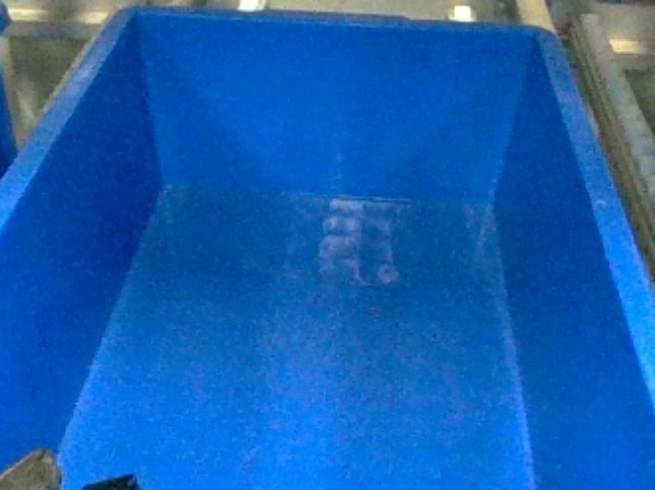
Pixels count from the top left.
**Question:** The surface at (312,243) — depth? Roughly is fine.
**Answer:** 71 centimeters

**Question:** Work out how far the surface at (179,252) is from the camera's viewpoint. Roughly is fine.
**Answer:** 69 centimeters

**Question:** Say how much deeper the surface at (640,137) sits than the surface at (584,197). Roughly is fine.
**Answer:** 24 centimeters

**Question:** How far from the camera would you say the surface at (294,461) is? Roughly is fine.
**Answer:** 51 centimeters

